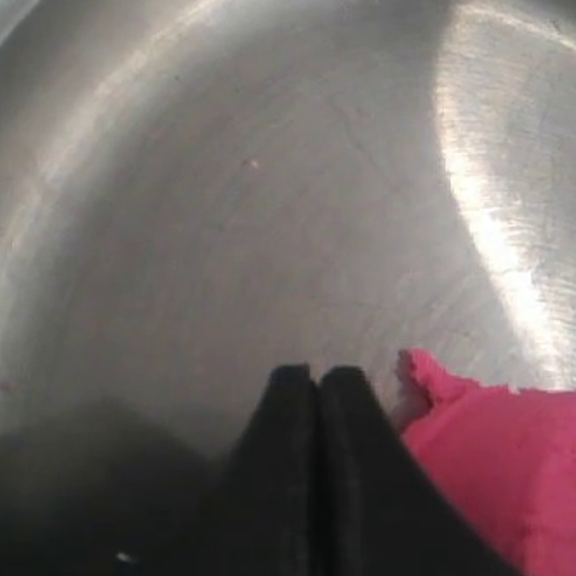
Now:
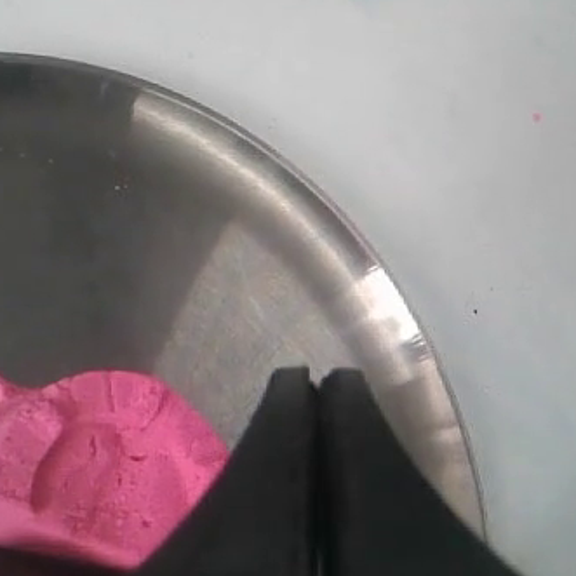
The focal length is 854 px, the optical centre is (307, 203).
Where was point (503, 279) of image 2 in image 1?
out of view
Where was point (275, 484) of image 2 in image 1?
on the gripper
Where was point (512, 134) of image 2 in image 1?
out of view
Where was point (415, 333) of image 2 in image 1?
out of view
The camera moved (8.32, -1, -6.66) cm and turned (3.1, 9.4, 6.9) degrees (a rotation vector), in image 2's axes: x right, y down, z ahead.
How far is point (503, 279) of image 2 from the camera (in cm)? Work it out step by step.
Same point in image 1: out of view, so can't triangulate
Depth by eye ≈ 38.4 cm
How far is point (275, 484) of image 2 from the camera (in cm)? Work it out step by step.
Same point in image 1: it moves with the camera, so can't triangulate
Depth by eye ≈ 8.5 cm
